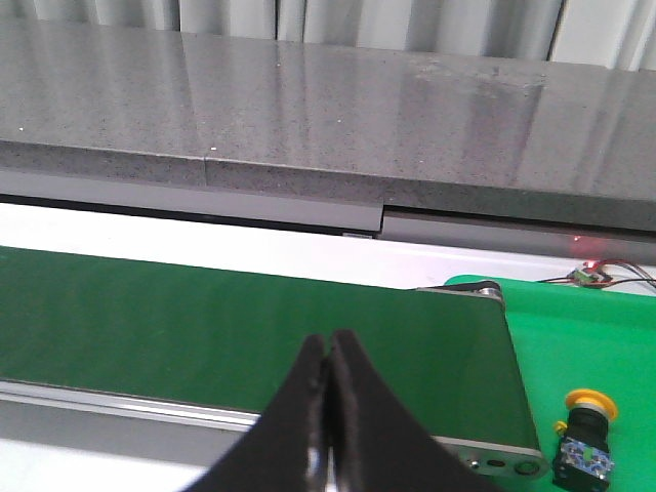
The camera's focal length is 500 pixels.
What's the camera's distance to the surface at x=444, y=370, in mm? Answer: Approximately 383mm
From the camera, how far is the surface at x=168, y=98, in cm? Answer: Approximately 75.6cm
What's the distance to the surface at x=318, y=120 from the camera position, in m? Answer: Approximately 0.723m
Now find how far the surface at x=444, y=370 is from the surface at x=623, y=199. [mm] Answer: Approximately 340mm
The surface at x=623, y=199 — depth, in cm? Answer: Approximately 57.1cm
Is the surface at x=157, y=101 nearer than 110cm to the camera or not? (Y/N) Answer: Y
